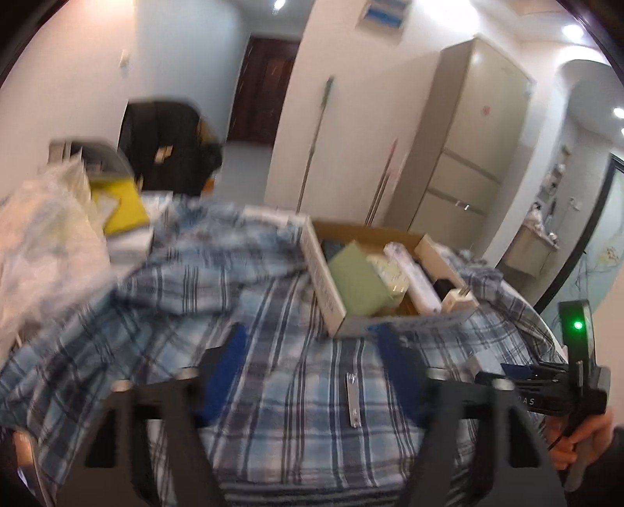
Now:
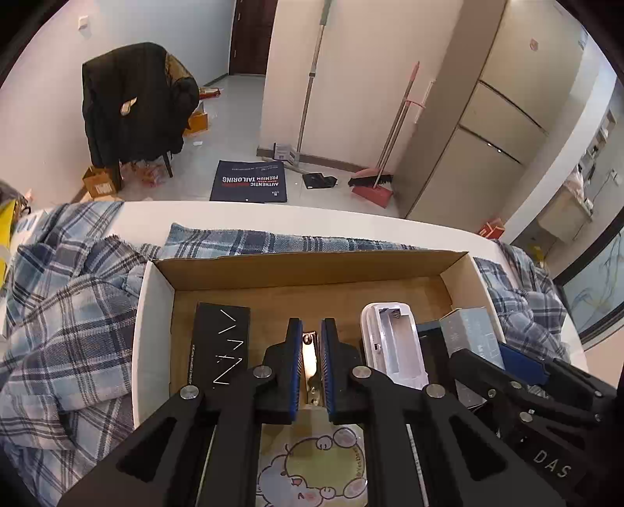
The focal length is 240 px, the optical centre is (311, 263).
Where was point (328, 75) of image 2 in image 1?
[324, 153]
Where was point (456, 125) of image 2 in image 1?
[425, 190]
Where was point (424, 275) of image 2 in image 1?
[408, 249]
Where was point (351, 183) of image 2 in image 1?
hidden
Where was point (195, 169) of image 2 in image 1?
hidden
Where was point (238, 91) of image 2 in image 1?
[236, 160]
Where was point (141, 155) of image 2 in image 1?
hidden
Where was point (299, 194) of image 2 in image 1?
hidden
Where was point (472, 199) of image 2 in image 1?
hidden
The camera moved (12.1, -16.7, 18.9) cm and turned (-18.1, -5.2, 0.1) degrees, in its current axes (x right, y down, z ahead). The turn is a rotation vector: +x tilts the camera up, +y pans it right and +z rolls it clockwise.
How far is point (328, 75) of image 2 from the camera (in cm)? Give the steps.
In image 1: (324, 153)
Lens distortion: too large to triangulate
Depth by eye: about 101.0 cm
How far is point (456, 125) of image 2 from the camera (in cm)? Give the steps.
In image 1: (425, 190)
Lens distortion: too large to triangulate
Depth by eye: about 78.0 cm
